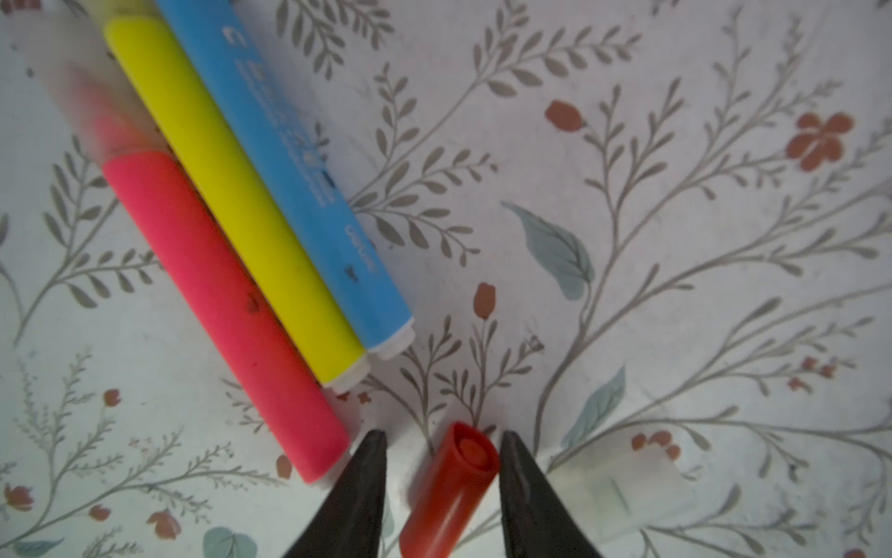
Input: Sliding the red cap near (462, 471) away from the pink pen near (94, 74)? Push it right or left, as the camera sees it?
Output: right
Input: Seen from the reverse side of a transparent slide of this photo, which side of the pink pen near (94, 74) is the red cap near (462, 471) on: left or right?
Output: left
